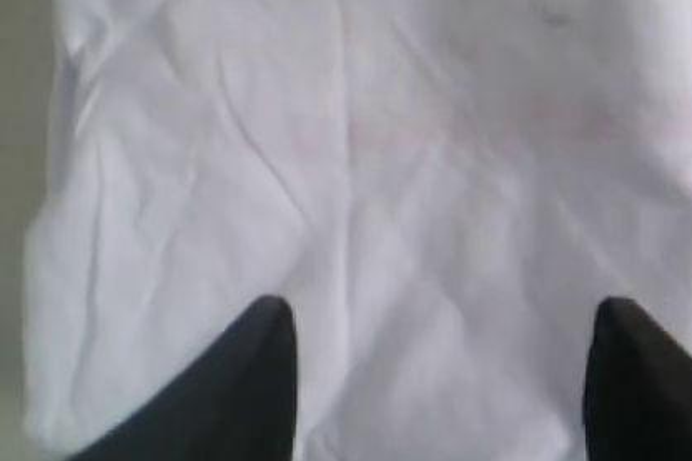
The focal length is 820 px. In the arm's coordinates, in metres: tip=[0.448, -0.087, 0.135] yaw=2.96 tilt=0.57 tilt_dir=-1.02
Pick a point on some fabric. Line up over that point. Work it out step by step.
Fabric: pixel (386, 80)
Where the gripper would land: (599, 276)
Offset right in the picture: about -0.066 m
Offset up in the picture: about 0.056 m
Picture right, in the arm's axes = (cos(yaw), sin(yaw)) = (cos(2.96), sin(2.96)) = (-0.984, 0.181)
Picture up, in the arm's axes = (-sin(yaw), cos(yaw)) = (-0.181, -0.984)
Move = offset right * picture right + offset up * picture up = -0.066 * (-0.984, 0.181) + 0.056 * (-0.181, -0.984) = (0.055, -0.067) m
Target = tip + move = (0.448, -0.087) + (0.055, -0.067) = (0.503, -0.154) m
Distance to move = sqrt(0.055^2 + (-0.067)^2) = 0.087 m
Lined up before moving (within 0.02 m)? 0.087 >= 0.02, so no
